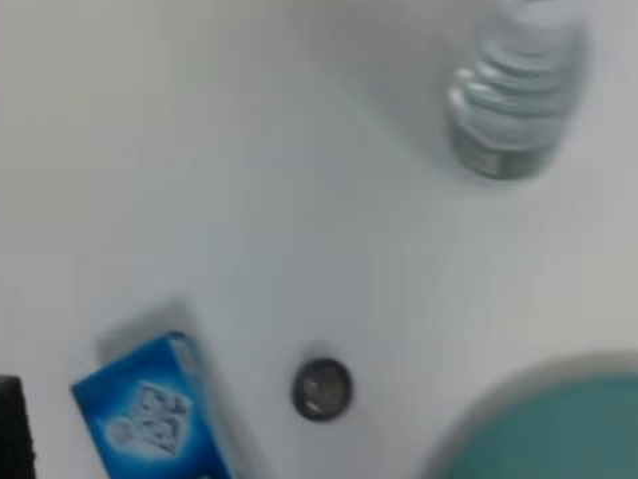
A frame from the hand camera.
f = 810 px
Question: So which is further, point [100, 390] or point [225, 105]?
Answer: Of the two, point [100, 390] and point [225, 105], the farther is point [225, 105].

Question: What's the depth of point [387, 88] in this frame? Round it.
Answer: Point [387, 88] is at a depth of 32 cm.

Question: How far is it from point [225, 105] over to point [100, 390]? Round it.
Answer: Point [225, 105] and point [100, 390] are 12 cm apart.

